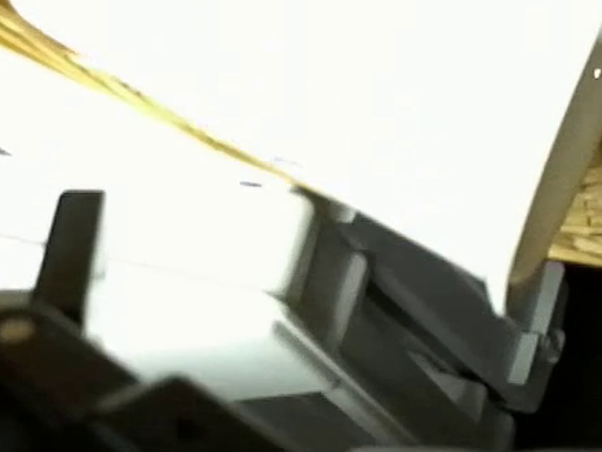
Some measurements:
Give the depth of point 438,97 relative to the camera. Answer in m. About 0.179 m.
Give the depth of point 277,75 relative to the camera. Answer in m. About 0.198 m.
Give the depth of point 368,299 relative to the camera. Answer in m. About 0.347 m.
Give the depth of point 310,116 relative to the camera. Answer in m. About 0.197 m.
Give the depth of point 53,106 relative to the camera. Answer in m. About 0.375 m.
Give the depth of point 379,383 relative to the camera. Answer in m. About 0.350 m.
